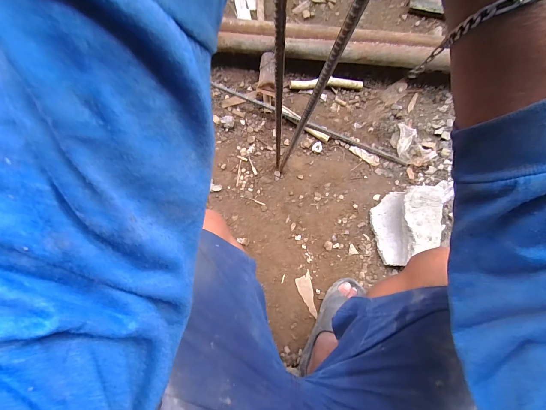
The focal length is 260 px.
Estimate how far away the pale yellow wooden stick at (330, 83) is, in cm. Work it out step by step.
Opposite edges: (289, 83), (363, 84)
Physical size ≈ 22.0 cm
Apparent size = √((363 - 289)² + (84 - 83)²) = 74 px
Depth = focal length × physical size / apparent size = 260 × 22.0 / 74 = 77.3 cm
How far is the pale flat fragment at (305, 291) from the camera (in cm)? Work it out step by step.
Opposite edges: (307, 270), (315, 318)
Physical size ≈ 12.8 cm
Apparent size = √((315 - 307)² + (318 - 270)²) = 49 px
Depth = focal length × physical size / apparent size = 260 × 12.8 / 49 = 67.9 cm
